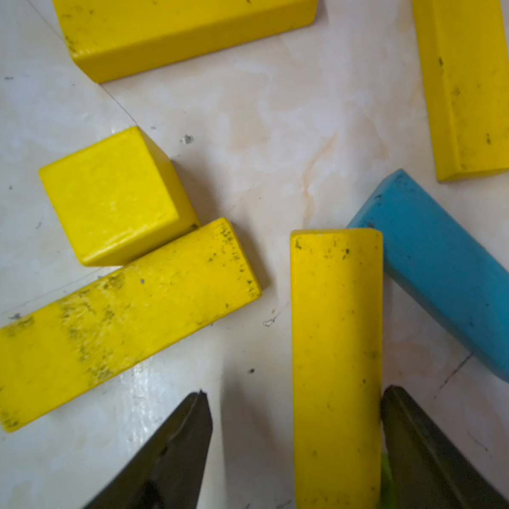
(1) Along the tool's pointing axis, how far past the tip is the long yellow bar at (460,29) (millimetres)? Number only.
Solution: 74
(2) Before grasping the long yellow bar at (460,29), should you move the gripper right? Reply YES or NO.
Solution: YES
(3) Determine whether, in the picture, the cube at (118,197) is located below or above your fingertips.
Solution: above
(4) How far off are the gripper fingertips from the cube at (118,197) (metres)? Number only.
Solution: 0.08
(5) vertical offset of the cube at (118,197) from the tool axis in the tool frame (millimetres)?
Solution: 62 up
